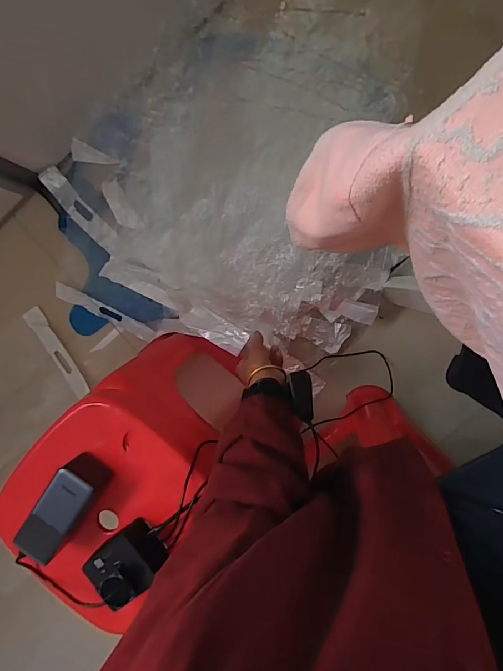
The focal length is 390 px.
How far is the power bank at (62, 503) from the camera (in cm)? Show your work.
Opposite edges: (94, 456), (22, 556)
True size ≈ 16.1 cm
Apparent size = √((94 − 22)² + (556 − 456)²) = 123 px
Depth = focal length × true size / apparent size = 390 × 16.1 / 123 = 51.0 cm
